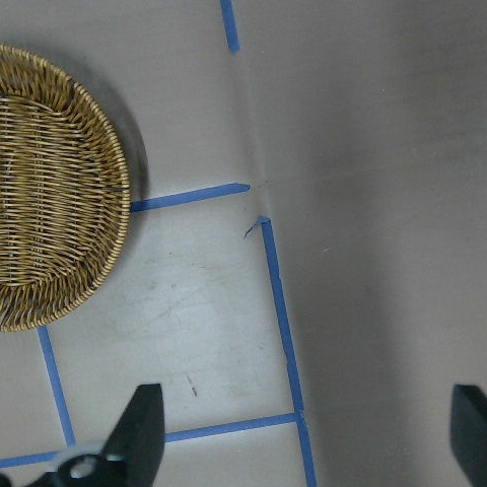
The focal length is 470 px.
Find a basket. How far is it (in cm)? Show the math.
Pixel: (31, 182)
Edge pixels: (31, 53), (31, 328)
Apparent size = 328 − 53 = 275 px
Real size ≈ 24.0 cm
Distance = focal length × real size ÷ apparent size = 470 × 24.0 ÷ 275 = 41.0 cm
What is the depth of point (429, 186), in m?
0.44
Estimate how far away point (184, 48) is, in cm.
42.9
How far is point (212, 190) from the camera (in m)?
0.45
